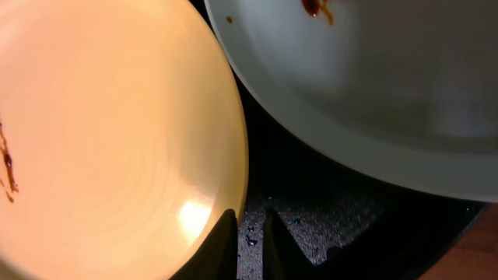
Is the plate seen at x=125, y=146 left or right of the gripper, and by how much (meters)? left by 0.059
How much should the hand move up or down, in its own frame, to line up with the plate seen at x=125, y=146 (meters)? up by 0.017
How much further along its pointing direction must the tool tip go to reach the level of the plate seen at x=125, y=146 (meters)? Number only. 0.037
